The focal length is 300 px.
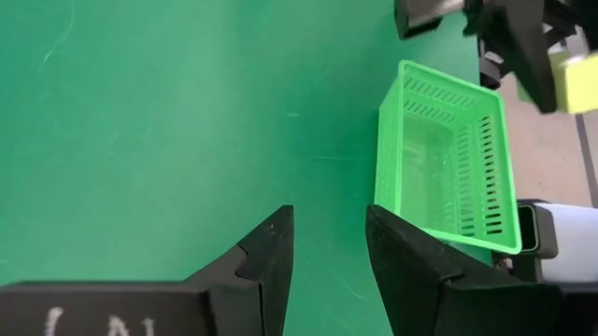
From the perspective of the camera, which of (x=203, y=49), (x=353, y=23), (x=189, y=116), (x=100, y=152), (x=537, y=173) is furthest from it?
(x=537, y=173)

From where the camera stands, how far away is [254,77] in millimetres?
279

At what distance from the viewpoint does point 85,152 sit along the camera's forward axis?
21.4 centimetres

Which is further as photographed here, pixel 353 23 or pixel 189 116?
pixel 353 23

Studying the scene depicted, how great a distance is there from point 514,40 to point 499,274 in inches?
7.04

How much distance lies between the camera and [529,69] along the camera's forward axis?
0.589ft

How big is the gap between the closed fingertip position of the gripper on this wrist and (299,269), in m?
0.138

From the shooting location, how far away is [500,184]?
0.259 meters

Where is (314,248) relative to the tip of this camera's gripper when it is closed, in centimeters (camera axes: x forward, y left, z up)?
(13.4, 0.0, -4.3)

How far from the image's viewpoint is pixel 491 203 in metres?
0.262

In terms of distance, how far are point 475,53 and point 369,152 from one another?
237 mm

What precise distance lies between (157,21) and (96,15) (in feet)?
0.152

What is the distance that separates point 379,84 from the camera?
0.325 m

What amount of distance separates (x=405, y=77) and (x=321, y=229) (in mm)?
156

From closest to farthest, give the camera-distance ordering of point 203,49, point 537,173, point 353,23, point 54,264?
1. point 54,264
2. point 203,49
3. point 353,23
4. point 537,173

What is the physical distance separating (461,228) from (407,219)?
0.051 metres

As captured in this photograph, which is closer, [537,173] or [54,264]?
[54,264]

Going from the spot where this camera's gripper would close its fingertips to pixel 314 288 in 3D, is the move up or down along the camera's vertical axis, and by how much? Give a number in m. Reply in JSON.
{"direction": "down", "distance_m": 0.072}

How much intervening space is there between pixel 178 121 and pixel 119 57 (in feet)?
0.240

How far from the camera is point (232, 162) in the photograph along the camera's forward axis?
24.6cm

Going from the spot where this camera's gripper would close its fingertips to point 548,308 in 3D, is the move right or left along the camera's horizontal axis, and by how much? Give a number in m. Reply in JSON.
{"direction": "right", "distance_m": 0.020}

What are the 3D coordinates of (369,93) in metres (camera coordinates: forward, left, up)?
(0.316, -0.071, 0.081)

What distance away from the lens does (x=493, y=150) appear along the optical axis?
275 millimetres

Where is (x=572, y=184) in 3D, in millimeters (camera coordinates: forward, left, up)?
(1398, -1265, -62)

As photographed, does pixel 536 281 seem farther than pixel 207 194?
Yes

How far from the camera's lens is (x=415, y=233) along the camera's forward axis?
8.1 cm

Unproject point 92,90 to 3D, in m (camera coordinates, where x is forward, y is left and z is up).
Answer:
(0.230, 0.161, 0.062)
